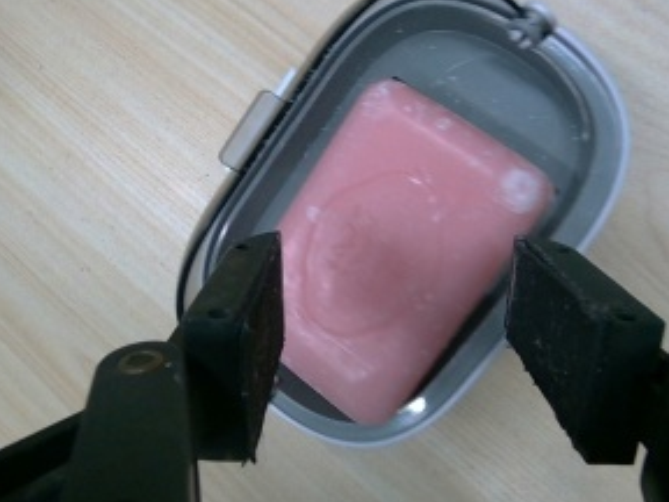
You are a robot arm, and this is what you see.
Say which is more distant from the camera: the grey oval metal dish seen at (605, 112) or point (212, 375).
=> the grey oval metal dish seen at (605, 112)
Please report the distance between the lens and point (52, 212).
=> approximately 219 mm
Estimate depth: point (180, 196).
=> approximately 203 mm
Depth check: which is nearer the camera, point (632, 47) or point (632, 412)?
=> point (632, 412)
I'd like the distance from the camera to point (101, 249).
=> approximately 214 mm
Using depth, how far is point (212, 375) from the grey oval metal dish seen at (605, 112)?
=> approximately 102 mm
